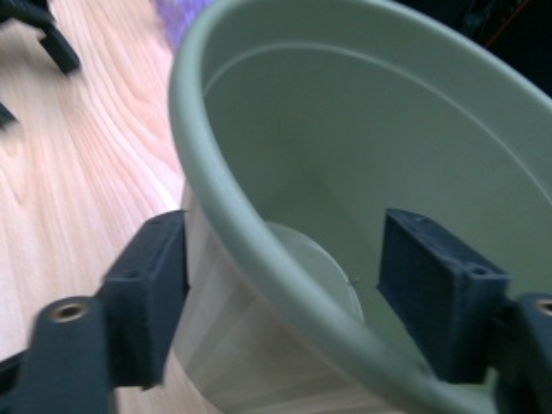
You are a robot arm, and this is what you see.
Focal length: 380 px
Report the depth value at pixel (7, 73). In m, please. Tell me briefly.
Pixel (7, 73) lies at roughly 0.332 m from the camera.
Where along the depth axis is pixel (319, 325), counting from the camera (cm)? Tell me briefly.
The range from the camera to pixel (319, 325) is 7.3 cm.
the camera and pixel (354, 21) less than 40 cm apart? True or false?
true
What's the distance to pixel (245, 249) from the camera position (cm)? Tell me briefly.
The depth of pixel (245, 249) is 7.6 cm.
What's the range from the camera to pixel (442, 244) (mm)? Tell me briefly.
From the lens, pixel (442, 244) is about 83 mm away.
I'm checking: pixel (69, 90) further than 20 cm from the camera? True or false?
true
